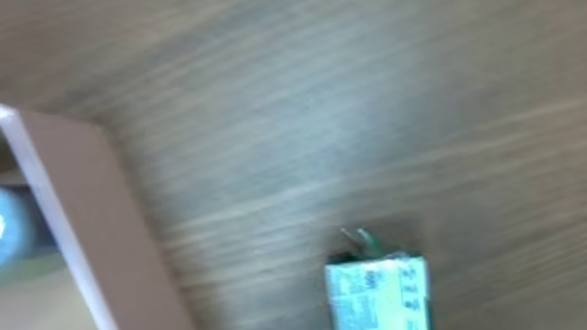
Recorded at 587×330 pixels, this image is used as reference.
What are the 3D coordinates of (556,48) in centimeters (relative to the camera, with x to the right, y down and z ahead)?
(16.7, -7.4, 33.7)

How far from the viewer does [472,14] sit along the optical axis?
34.2cm

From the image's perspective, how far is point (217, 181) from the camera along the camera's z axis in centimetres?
35.1

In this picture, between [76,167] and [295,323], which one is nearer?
[76,167]

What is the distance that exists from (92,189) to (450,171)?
204mm

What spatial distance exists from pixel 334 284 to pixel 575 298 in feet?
0.53

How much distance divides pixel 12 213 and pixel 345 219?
17.6 cm

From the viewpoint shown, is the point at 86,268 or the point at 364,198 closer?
the point at 86,268

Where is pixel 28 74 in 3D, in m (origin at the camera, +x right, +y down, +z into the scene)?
(-0.161, -0.055, 0.363)

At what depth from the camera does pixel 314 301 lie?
0.34 m

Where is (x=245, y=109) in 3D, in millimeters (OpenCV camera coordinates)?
(-28, -34, 352)

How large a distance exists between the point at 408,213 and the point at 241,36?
0.495 ft

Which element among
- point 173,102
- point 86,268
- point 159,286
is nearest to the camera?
point 86,268

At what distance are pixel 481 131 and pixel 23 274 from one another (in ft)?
0.96

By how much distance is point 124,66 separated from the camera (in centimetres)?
35.9

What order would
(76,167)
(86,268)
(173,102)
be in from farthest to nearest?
(173,102) > (76,167) > (86,268)

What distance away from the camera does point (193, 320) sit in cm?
34.9

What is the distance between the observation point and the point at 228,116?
1.156 ft

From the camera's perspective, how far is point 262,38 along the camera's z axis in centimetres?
35.2

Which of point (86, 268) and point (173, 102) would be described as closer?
point (86, 268)

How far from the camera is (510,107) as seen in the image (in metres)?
0.34

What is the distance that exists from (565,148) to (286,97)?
0.18 metres

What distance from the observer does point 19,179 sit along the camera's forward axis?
358 mm
